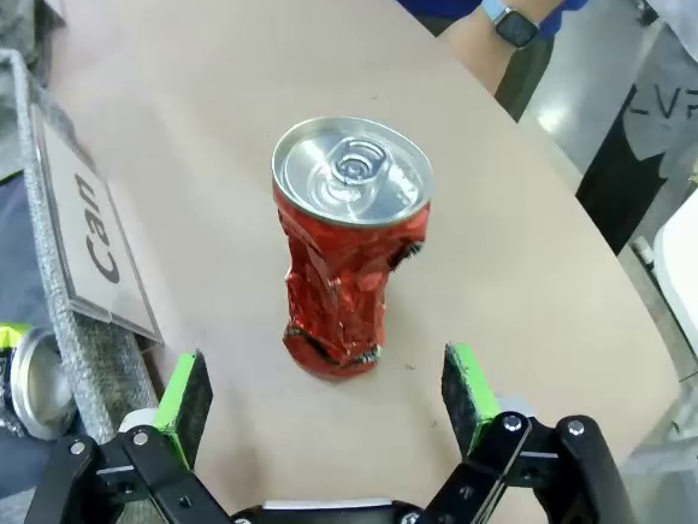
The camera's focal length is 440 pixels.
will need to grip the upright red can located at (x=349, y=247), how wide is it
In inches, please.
Around 1.8 in
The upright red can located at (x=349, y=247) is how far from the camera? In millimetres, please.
Around 124 mm
